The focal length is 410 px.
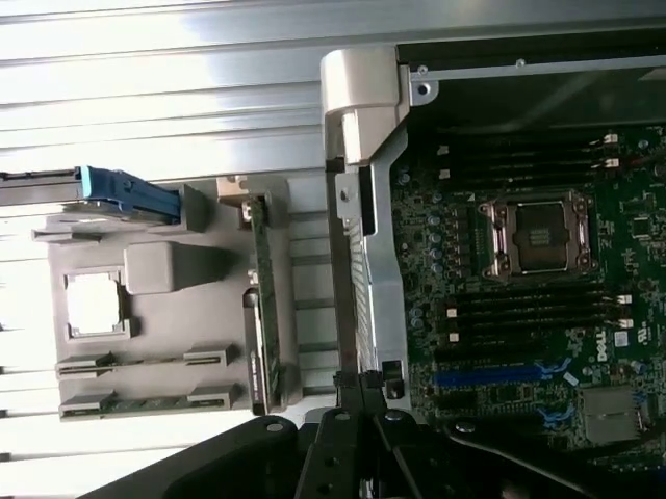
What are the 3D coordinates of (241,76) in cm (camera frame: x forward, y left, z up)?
(37.1, 8.2, 16.2)

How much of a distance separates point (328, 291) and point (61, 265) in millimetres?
239

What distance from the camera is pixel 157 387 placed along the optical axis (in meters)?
0.363

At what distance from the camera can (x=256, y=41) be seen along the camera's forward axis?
370mm

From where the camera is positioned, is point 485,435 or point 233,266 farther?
point 233,266

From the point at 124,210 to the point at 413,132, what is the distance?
22.6 centimetres

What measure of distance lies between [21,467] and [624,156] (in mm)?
610

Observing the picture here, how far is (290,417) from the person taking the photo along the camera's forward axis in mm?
371

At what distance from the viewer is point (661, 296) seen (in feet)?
1.171

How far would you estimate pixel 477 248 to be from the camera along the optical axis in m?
0.355

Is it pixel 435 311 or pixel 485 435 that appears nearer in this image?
pixel 485 435

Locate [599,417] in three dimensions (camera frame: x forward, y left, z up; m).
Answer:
(0.350, -0.231, -0.141)

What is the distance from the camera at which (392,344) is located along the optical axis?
204 millimetres

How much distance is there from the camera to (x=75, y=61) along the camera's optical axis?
0.370 m

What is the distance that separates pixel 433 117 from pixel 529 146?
0.341 ft

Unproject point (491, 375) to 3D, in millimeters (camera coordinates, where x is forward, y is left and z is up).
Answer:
(354, -139, -105)

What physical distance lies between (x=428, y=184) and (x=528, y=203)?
88 mm

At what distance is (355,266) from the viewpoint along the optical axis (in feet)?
0.980

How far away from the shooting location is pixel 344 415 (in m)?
0.109

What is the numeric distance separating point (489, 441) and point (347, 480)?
0.122 feet

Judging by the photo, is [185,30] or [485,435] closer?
[485,435]
